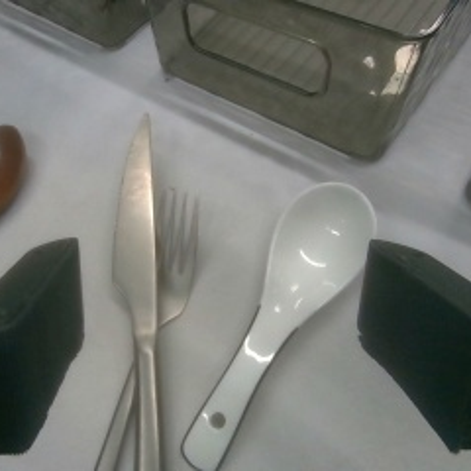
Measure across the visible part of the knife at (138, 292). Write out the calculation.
Real size ≈ 1.5 cm
Edges: (123, 293), (156, 292)
Size in the image = √((156 − 123)² + (293 − 292)²) = 33 px
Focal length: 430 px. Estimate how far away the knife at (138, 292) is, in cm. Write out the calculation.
Distance = focal length × real size / size in the image = 430 × 1.5 / 33 = 19.5 cm
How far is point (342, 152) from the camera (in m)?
0.226
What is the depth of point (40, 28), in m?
0.324
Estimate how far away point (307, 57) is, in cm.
19.6
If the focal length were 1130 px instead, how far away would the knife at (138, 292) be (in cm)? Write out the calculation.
Distance = focal length × real size / size in the image = 1130 × 1.5 / 33 = 51.4 cm
